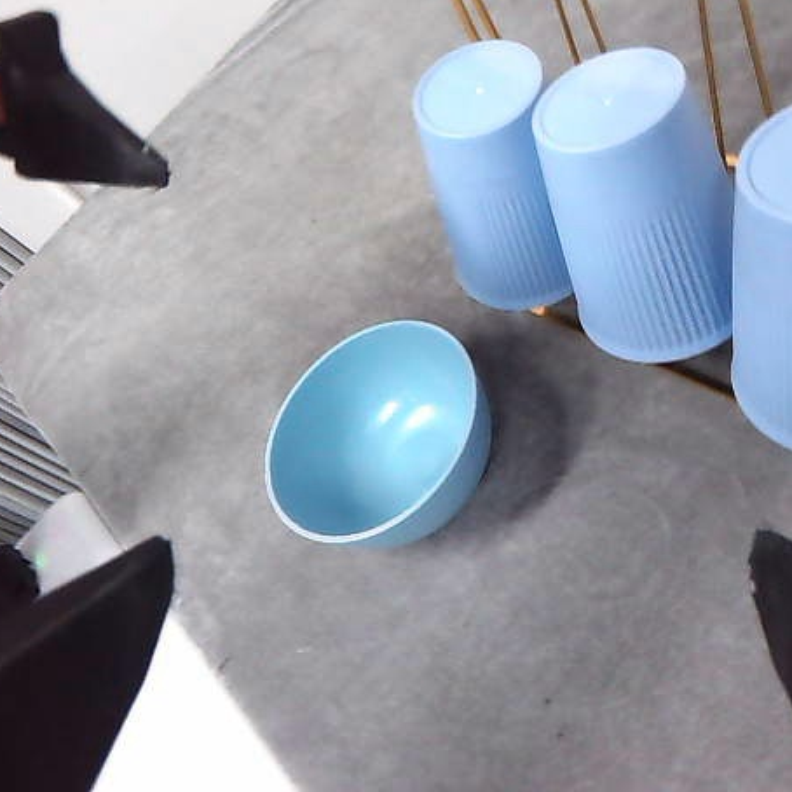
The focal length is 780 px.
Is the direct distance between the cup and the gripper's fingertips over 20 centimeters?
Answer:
Yes.
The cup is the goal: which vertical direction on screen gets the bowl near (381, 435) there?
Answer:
Up.
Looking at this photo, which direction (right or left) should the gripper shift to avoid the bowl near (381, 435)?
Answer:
Right.
